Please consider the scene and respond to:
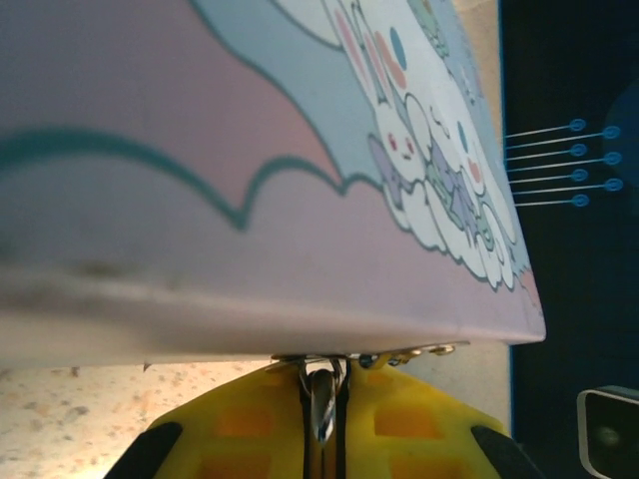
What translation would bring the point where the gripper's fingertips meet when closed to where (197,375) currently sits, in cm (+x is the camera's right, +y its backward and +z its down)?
(-4.4, -4.4, 1.4)

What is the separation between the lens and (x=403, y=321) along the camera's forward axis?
6.0 cm

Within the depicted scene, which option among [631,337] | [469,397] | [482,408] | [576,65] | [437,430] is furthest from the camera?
[576,65]

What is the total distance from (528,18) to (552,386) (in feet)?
1.85

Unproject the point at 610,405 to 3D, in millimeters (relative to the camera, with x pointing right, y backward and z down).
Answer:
(144, -191, 83)

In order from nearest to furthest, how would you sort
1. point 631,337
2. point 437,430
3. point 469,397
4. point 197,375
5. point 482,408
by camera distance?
point 437,430 → point 197,375 → point 469,397 → point 482,408 → point 631,337

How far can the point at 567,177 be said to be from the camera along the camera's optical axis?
56.5 cm

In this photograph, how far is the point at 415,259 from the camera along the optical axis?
0.07 m

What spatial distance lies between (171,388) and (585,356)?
60.6 centimetres

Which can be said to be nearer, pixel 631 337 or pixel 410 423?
pixel 410 423

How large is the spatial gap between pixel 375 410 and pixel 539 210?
0.61 m

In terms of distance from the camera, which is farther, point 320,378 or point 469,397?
point 469,397

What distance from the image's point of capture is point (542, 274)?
0.58 metres

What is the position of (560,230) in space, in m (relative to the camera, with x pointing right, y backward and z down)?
(0.355, -0.567, -0.013)

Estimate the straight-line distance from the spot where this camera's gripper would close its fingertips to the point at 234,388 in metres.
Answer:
0.03

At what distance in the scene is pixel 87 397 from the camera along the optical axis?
4.24 inches

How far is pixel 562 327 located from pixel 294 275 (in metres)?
0.64

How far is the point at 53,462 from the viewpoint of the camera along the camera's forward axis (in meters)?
0.10

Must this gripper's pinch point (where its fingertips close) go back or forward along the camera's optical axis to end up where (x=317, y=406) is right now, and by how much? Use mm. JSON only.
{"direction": "back", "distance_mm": 25}

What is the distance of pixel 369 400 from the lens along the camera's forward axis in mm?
70

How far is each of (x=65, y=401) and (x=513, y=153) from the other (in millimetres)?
655

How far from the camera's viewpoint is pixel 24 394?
0.10 m

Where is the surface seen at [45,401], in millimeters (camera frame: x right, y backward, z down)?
(-71, -100, 42)

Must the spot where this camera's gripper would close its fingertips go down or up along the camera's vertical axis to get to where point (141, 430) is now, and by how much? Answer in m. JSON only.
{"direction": "down", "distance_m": 0.025}

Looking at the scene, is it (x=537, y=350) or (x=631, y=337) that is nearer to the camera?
(x=631, y=337)

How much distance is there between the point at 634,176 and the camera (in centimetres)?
51.9

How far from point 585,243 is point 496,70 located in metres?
0.28
